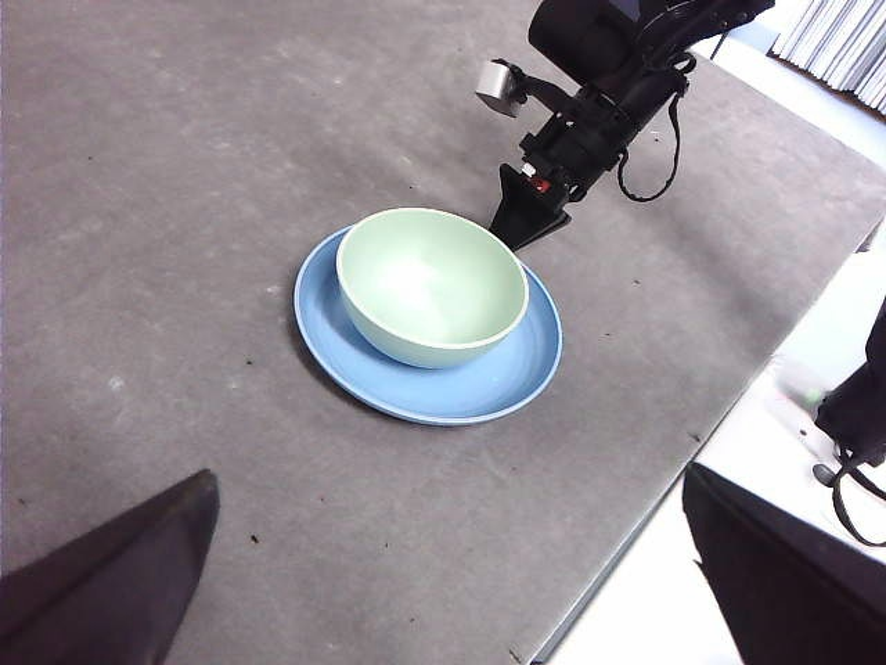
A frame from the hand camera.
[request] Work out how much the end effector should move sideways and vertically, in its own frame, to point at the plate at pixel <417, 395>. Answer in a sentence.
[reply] Move the gripper 26mm to the left and 121mm down.
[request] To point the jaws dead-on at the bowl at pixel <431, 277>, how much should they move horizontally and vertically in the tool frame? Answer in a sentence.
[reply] In the gripper's frame, pointing the fingers straight at the bowl at pixel <431, 277> calls for a shift of 19mm to the left and 62mm down.
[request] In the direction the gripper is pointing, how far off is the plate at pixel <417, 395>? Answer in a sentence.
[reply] The plate at pixel <417, 395> is 286mm ahead.
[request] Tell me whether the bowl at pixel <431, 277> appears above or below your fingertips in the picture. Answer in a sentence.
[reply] In the picture, the bowl at pixel <431, 277> is above the fingertips.
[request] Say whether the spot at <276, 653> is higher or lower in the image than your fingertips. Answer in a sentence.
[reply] The spot at <276, 653> is lower in the image.
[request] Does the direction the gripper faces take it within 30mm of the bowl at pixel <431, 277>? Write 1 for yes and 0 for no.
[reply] 0
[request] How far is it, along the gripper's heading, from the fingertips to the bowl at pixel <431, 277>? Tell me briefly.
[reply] Estimated 378mm.
